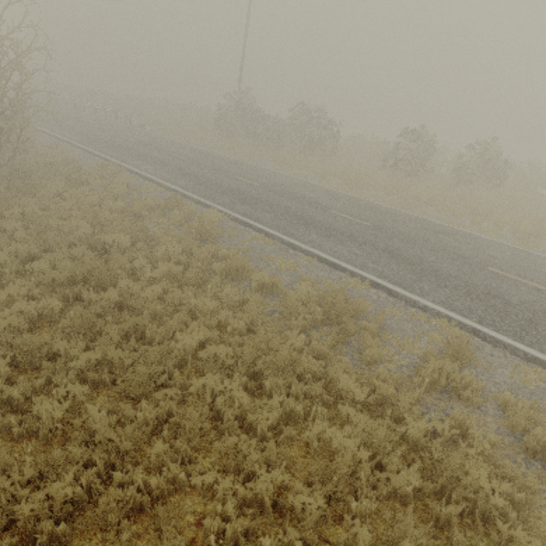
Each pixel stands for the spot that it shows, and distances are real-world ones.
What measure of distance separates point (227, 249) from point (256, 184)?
8145mm

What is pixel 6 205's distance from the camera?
13.6m

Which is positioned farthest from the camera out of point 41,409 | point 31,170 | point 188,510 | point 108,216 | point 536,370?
point 31,170

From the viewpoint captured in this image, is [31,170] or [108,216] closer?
[108,216]

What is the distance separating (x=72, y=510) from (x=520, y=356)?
28.4 feet

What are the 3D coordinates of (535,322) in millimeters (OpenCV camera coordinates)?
(5810, 1119, 10708)

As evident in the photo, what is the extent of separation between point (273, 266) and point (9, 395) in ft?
24.5

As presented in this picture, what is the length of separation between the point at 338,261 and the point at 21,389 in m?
8.81

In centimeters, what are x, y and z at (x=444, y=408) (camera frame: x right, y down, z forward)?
(279, 223, 770)

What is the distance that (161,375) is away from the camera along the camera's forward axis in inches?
277

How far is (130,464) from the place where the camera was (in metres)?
5.73

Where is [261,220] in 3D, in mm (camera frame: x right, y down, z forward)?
(-474, -1800, 15416)

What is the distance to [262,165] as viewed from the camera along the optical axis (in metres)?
25.9

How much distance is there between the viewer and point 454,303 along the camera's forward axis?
440 inches

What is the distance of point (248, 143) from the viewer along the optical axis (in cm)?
3260

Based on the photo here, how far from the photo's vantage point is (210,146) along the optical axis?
97.9 ft

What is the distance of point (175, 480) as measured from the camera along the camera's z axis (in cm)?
550

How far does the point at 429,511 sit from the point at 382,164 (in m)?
24.2

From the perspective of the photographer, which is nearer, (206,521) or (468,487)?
(206,521)

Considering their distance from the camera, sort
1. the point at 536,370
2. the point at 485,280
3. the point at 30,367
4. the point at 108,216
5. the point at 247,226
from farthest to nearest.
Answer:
1. the point at 247,226
2. the point at 108,216
3. the point at 485,280
4. the point at 536,370
5. the point at 30,367

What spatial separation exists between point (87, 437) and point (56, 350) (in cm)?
192

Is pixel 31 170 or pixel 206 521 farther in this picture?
pixel 31 170
